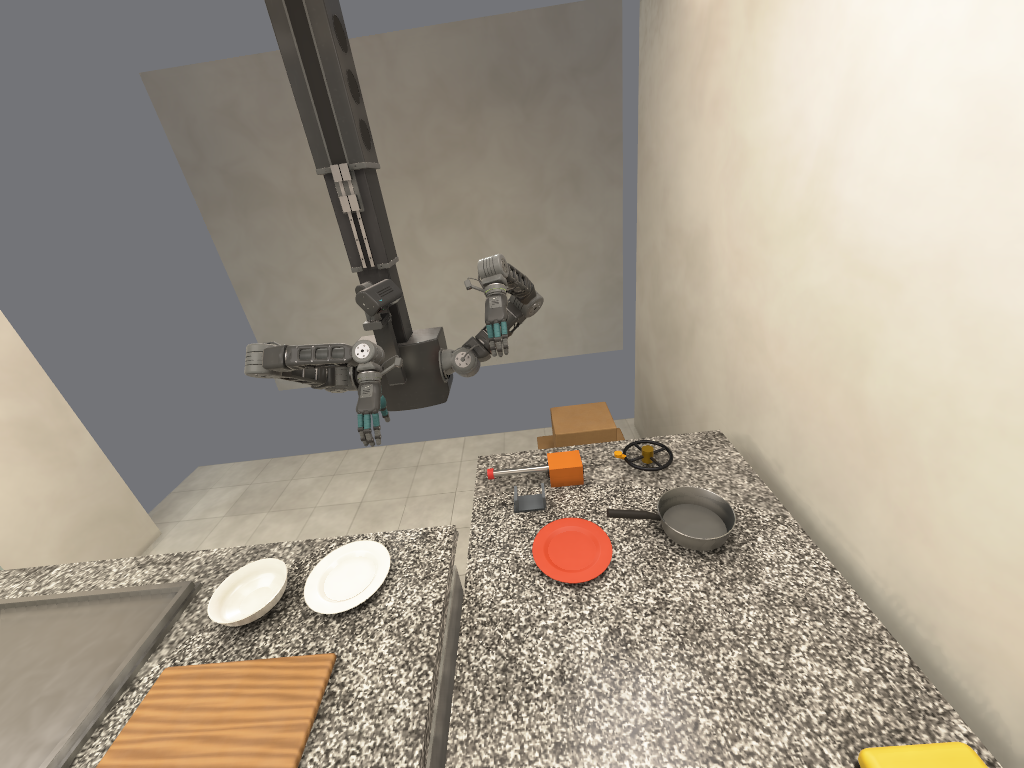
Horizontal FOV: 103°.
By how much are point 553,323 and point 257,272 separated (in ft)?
9.114

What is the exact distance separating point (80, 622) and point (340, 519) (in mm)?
1502

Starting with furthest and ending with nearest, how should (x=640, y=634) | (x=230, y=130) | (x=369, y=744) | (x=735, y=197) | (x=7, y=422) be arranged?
(x=230, y=130) → (x=7, y=422) → (x=735, y=197) → (x=640, y=634) → (x=369, y=744)

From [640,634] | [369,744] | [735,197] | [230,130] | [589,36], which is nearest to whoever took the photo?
[369,744]

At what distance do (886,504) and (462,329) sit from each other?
11.410 feet

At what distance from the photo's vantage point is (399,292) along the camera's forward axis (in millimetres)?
1316

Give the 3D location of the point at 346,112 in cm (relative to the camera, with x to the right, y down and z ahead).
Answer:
(-46.5, -76.2, 113.9)

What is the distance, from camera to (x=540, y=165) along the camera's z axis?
3340mm

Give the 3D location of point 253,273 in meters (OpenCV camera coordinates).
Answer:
(-2.367, -1.012, 3.715)

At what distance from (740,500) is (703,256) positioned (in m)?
0.899

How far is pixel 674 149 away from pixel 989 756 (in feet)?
6.073

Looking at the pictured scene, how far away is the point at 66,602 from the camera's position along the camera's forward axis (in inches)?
39.70

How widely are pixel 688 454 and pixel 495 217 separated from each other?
112.82 inches

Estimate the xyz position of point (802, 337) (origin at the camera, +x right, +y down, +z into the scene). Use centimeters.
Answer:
(73.4, -11.7, 102.5)

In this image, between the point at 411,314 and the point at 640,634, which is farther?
the point at 411,314

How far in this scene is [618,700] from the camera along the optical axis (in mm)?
732

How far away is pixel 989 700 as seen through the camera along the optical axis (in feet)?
2.207

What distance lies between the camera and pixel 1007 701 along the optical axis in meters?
0.645

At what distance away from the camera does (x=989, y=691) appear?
2.201 ft

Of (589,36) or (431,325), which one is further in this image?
(431,325)

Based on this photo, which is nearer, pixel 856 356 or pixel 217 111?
pixel 856 356

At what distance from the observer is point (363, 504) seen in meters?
2.524

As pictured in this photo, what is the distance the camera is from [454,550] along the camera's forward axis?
1.048 meters
